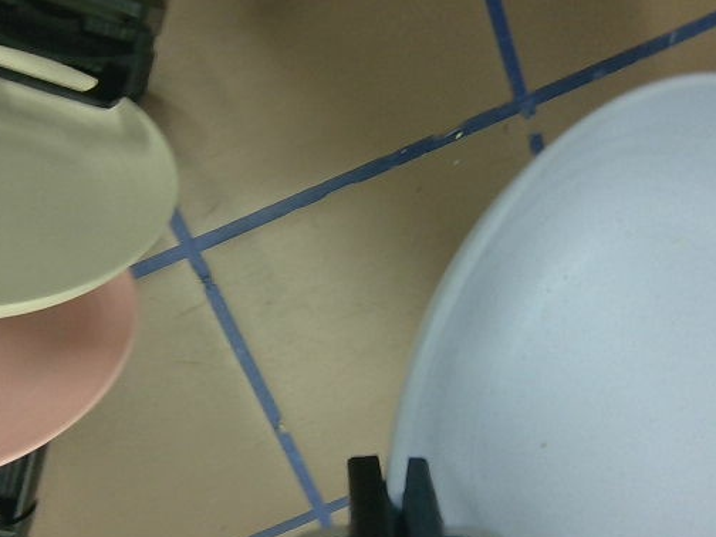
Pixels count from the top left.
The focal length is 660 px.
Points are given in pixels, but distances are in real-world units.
Between pixel (355,101) and pixel (61,412), how far is it?
About 0.25 m, straight-line.
Compute the depth of pixel (232,209) in camera coordinates.
Pixel (232,209) sits about 0.43 m away.
Work out how far pixel (297,435) is from the camera's viewpoint.
I'd say 0.50 m.
Where along the depth axis is pixel (355,101), counting from the camera?
0.42 m from the camera.
